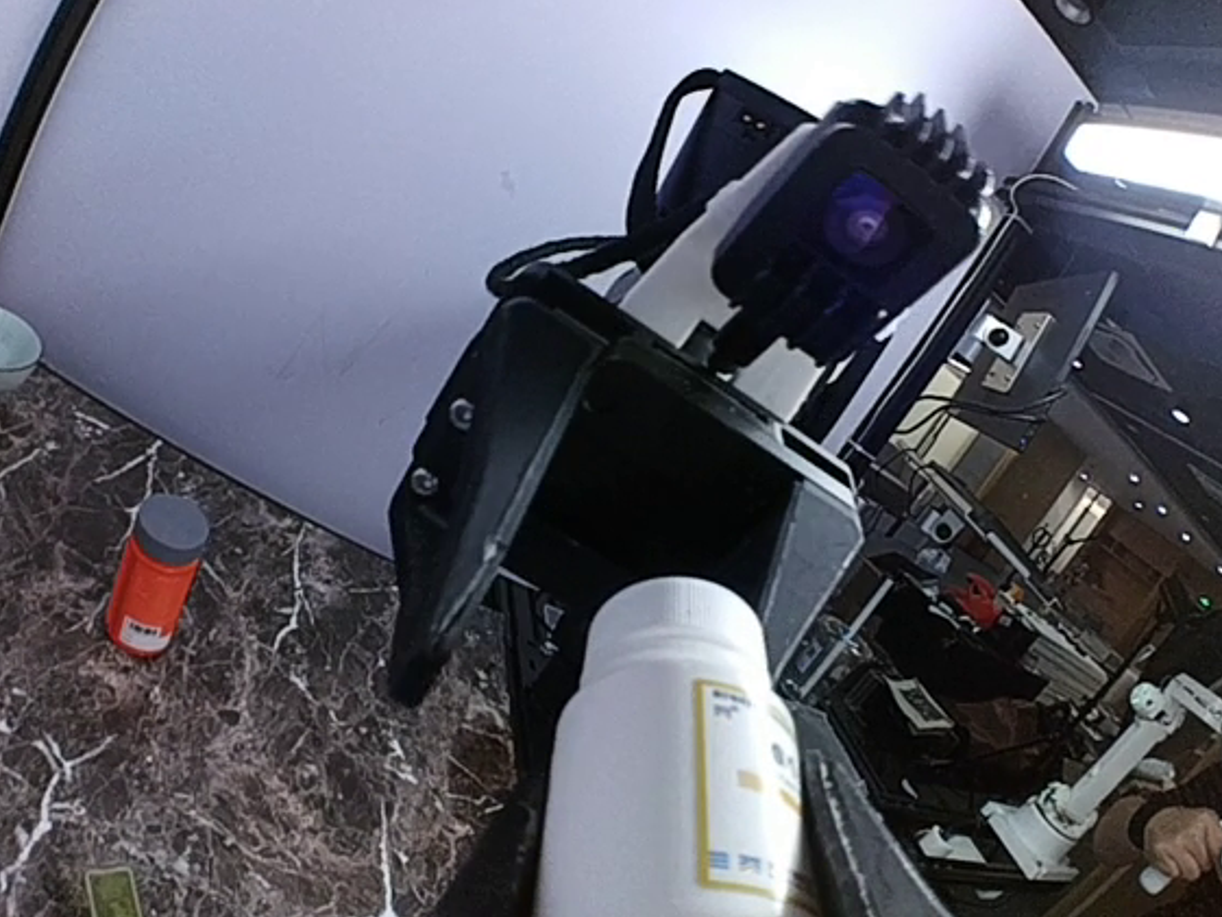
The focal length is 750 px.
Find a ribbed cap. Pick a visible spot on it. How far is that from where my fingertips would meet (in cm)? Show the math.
Where the fingertips would meet: at (683, 800), depth ≈ 9.2 cm
Ribbed cap: at (676, 606), depth ≈ 10.5 cm
Forward = object depth − fingertip depth = 10.5 − 9.2 = 1.3 cm
Right of the fingertips ≈ -0.1 cm
Down from the fingertips ≈ -2.5 cm
Straight-line distance = √(forward² + right² + down²) = √(1.3² + (-0.1)² + (-2.5)²) = 2.8 cm
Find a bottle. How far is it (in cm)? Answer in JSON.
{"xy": [671, 824], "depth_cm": 6.9}
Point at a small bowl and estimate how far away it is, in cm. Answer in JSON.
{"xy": [14, 345], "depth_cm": 49.0}
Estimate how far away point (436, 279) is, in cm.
71.6
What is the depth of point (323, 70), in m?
0.615
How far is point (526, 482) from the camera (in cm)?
12.9
